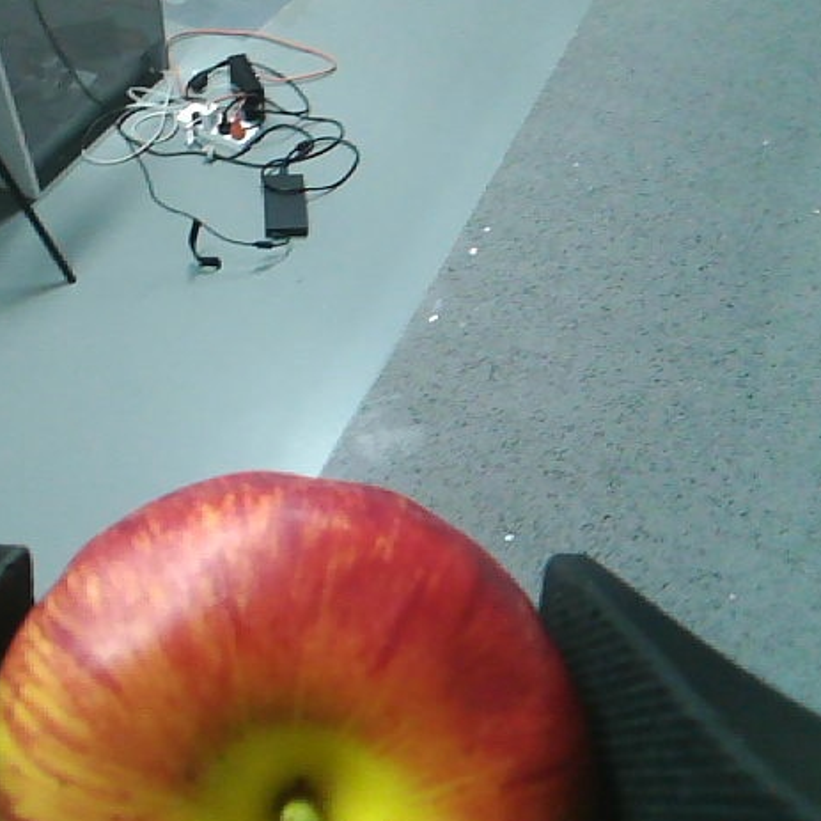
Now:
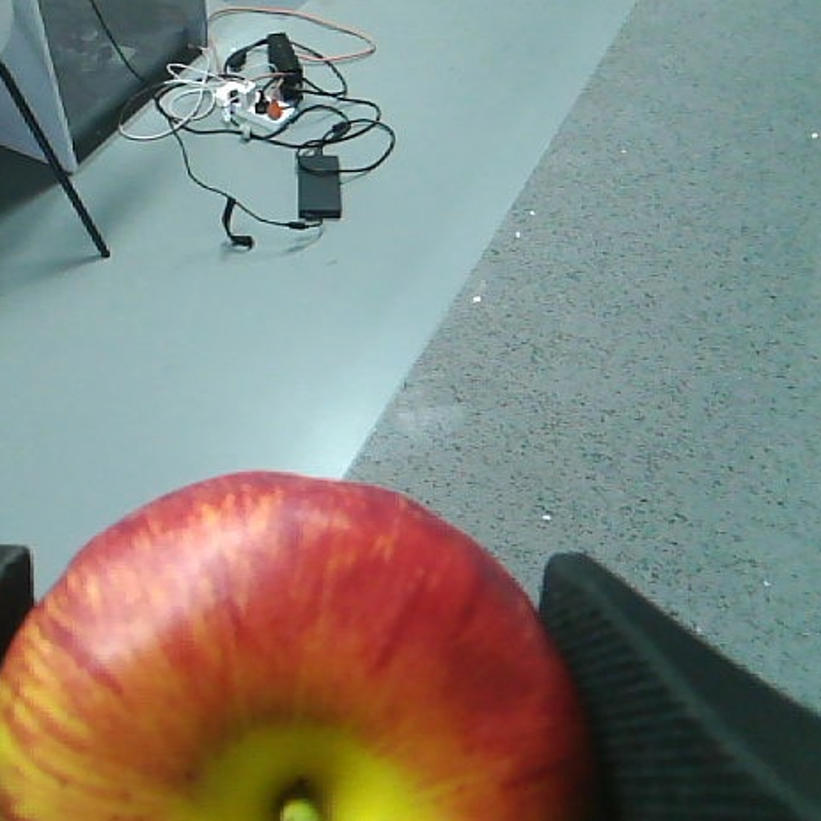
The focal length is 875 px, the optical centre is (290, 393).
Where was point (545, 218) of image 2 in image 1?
[499, 234]
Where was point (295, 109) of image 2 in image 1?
[258, 129]
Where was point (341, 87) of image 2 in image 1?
[303, 106]
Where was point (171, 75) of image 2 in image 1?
[132, 99]
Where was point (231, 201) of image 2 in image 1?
[196, 222]
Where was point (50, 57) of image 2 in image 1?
[8, 85]
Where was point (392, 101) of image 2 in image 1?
[355, 118]
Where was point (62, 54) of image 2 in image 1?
[23, 81]
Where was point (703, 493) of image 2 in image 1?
[665, 508]
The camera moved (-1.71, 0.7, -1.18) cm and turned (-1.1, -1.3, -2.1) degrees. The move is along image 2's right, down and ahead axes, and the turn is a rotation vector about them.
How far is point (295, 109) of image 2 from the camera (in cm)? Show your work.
Same point in image 1: (258, 129)
Lens distortion: small
Without the rotation = (258, 129) rotated by (1.1, 1.3, 2.1) degrees = (288, 110)
Disparity in x = 288 - 295 = -7 px, too small to triangulate
Estimated depth ≈ 229.7 cm
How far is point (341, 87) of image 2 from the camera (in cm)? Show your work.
Same point in image 1: (303, 106)
Lens distortion: small
Without the rotation = (303, 106) rotated by (1.1, 1.3, 2.1) degrees = (334, 88)
Disparity in x = 334 - 341 = -7 px, too small to triangulate
Estimated depth ≈ 237.4 cm
